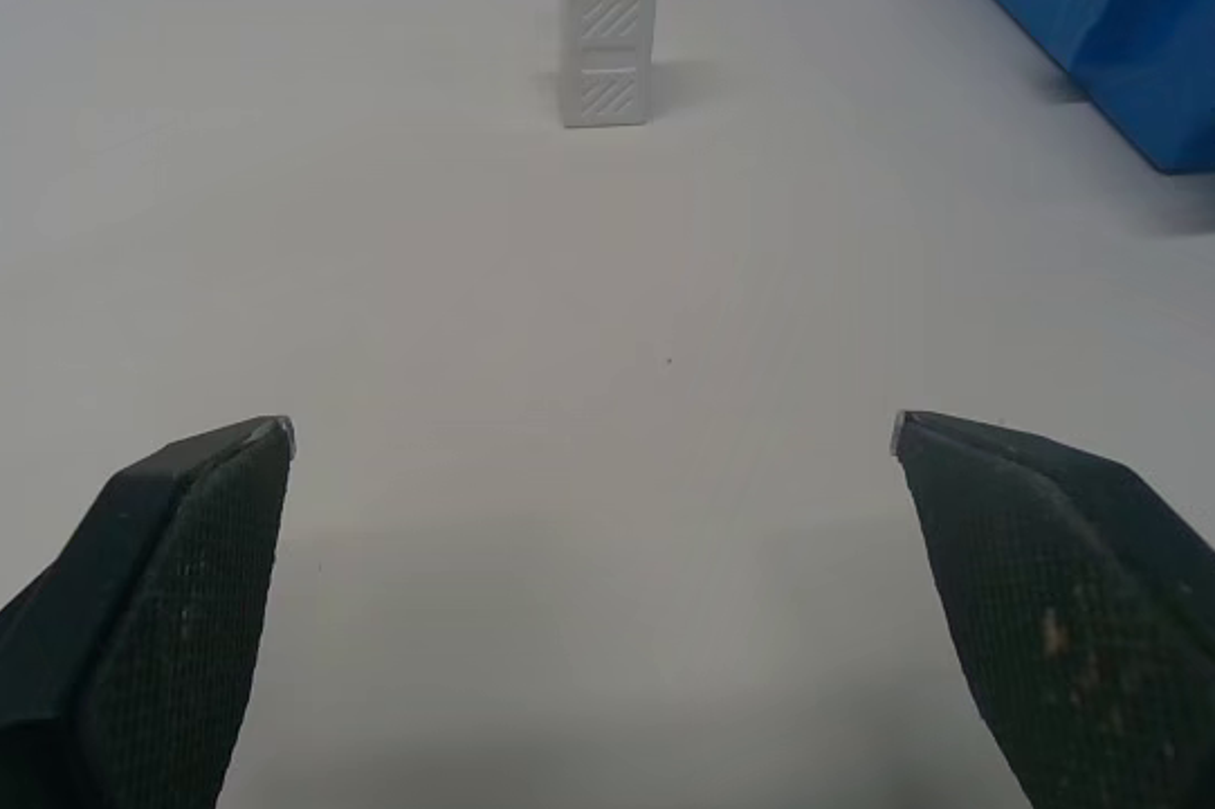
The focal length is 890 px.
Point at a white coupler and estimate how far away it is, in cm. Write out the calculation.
Position in the image: (611, 39)
Edges: (561, 37), (653, 39)
Size in the image = √((653 - 561)² + (39 - 37)²) = 92 px
Real size ≈ 2.1 cm
Distance from the camera = focal length · real size / size in the image = 890 · 2.1 / 92 = 20.3 cm
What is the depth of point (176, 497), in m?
0.073
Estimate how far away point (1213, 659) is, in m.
0.058
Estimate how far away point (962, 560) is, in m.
0.086
